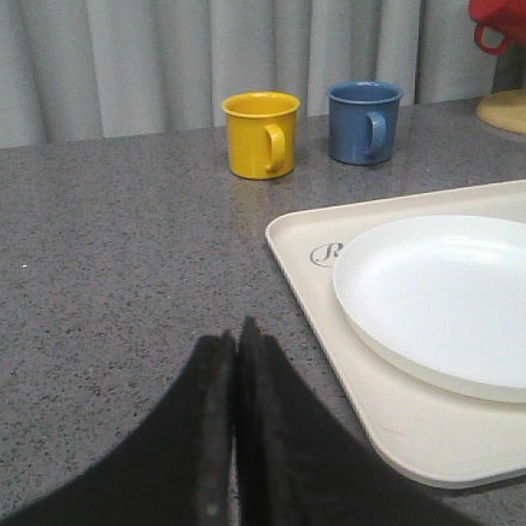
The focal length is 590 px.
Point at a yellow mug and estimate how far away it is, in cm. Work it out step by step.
Location: (261, 118)
Edges: (228, 135), (294, 135)
Size in the image = 294 - 228 = 66 px
Real size ≈ 6.5 cm
Depth = focal length * real size / size in the image = 590 * 6.5 / 66 = 58.1 cm
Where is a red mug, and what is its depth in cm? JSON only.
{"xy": [524, 10], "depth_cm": 61.8}
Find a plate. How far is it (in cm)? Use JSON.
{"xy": [495, 309], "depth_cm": 38.3}
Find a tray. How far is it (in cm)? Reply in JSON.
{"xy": [449, 439], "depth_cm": 29.5}
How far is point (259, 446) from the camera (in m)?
0.082
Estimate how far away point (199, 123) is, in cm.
74.5
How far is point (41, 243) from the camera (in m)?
0.491
